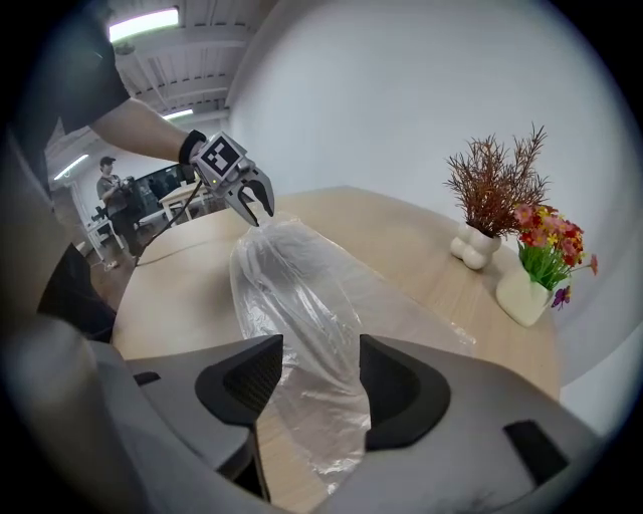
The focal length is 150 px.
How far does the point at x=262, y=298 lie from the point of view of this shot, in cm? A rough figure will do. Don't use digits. Twenty-one centimetres
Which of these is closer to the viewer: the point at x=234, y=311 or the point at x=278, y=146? The point at x=234, y=311
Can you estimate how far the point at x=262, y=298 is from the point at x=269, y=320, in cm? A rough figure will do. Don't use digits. Four centimetres
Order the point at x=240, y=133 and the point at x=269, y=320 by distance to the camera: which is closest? The point at x=269, y=320
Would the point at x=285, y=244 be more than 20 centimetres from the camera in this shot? Yes
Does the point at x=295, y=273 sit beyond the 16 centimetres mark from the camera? Yes
